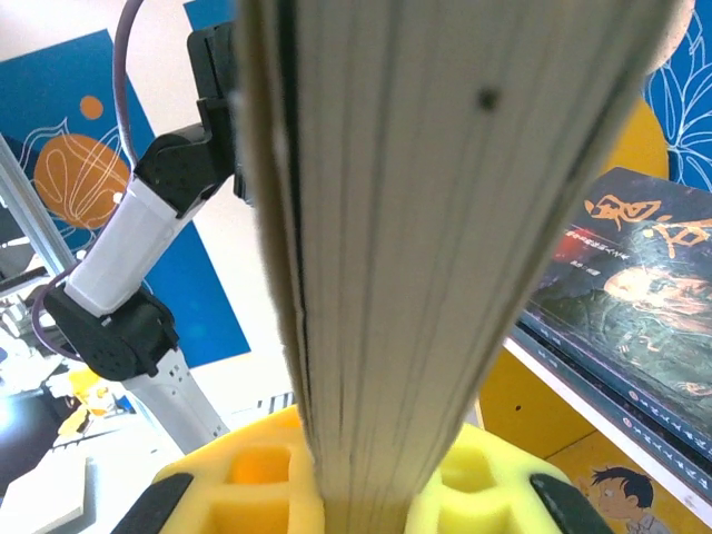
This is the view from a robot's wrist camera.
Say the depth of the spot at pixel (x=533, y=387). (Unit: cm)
Roughly 39.6 cm.
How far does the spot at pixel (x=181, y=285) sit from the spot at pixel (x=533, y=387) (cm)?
Roughly 65.9 cm.
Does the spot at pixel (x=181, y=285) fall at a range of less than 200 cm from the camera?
Yes.
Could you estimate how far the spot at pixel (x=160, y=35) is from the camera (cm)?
Roughly 66.2 cm.
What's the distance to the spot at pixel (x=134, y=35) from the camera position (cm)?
Roughly 66.0 cm.
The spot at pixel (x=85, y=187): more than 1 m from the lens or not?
No.
